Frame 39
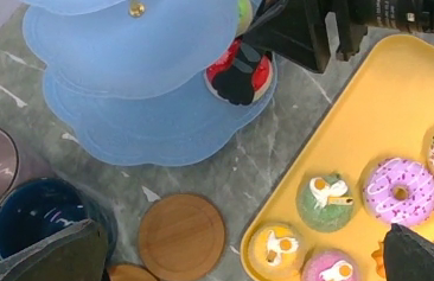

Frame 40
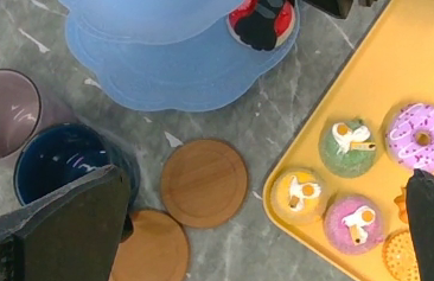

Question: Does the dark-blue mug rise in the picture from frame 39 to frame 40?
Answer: yes

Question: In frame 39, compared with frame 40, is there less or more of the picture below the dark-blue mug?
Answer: less

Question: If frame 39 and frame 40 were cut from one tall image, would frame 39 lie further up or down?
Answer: up

